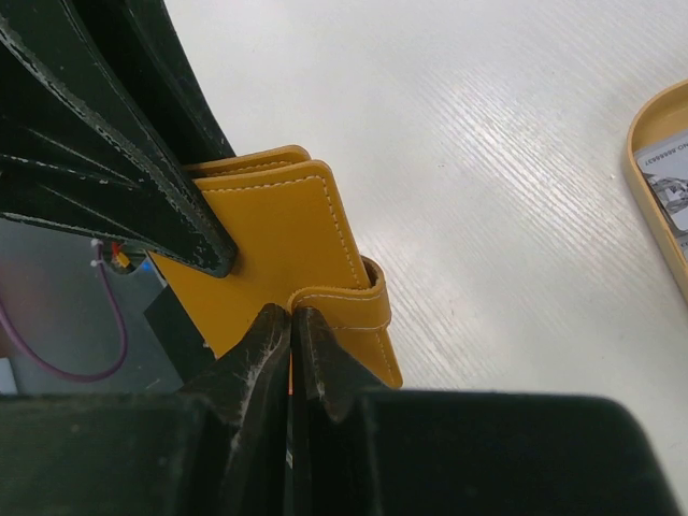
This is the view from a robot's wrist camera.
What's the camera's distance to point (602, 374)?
Point (602, 374) lies at roughly 13.7 inches from the camera.
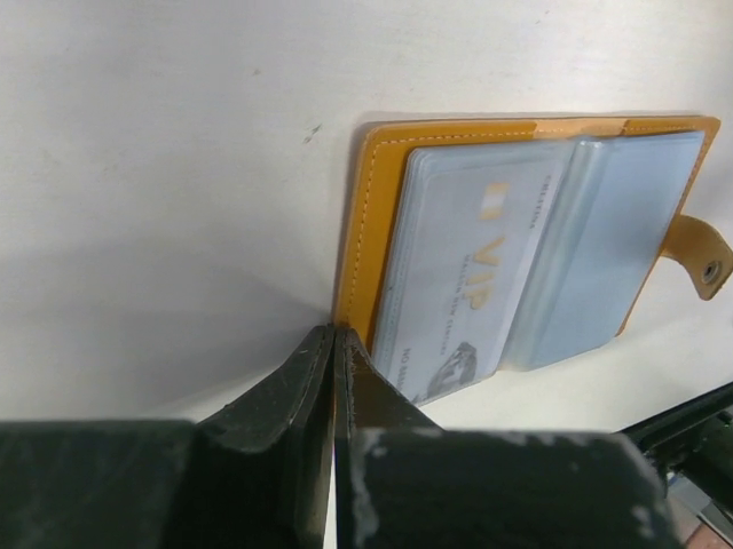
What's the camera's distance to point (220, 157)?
Point (220, 157) lies at roughly 4.2 inches from the camera.
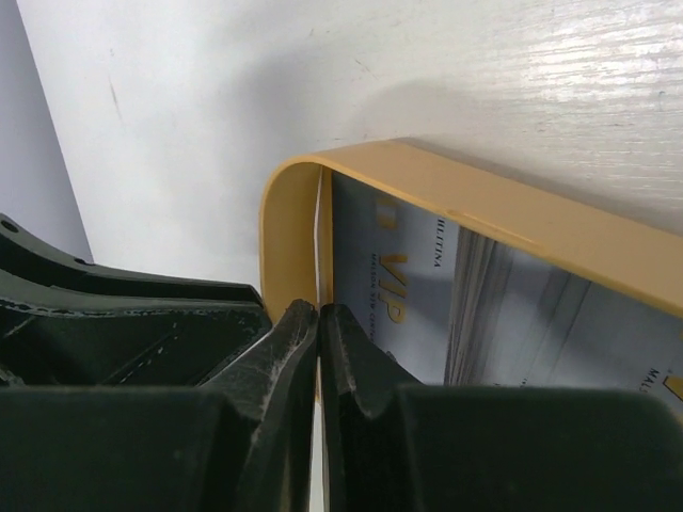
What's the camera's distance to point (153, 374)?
Point (153, 374) lies at roughly 7.1 inches from the camera.
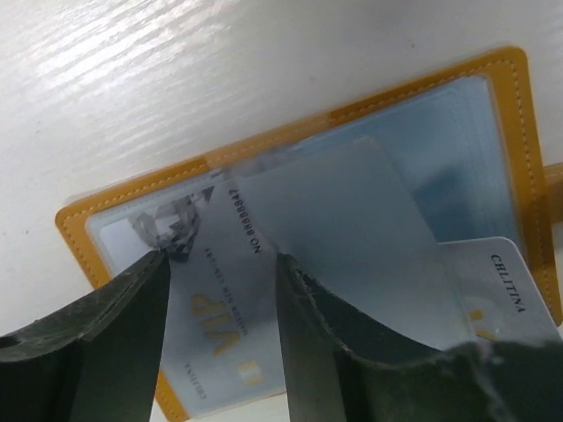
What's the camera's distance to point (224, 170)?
Point (224, 170) lies at roughly 5.8 inches from the camera.
